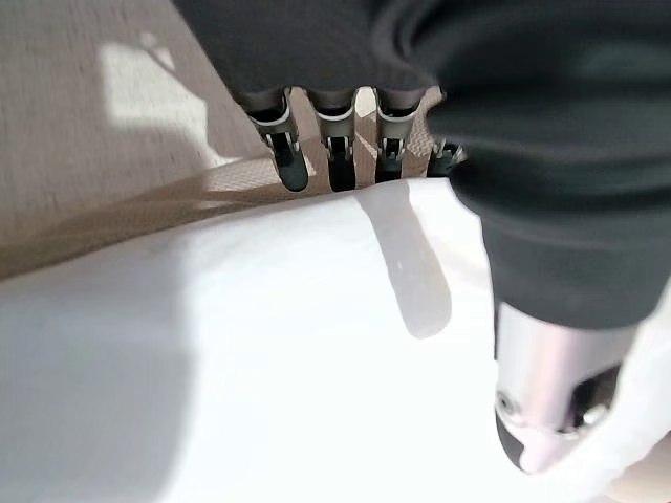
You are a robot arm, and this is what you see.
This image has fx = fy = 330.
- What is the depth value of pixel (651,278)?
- Around 6.2 cm
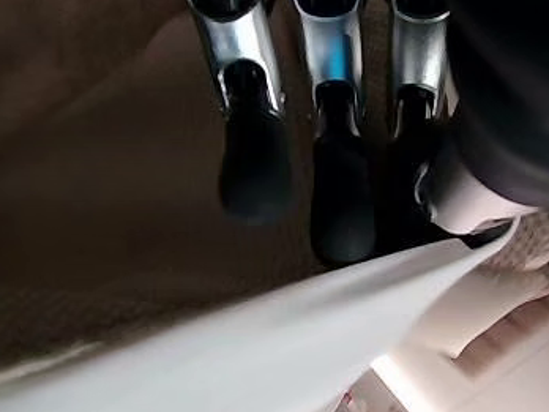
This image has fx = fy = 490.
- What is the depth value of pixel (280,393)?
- Around 14.8 cm
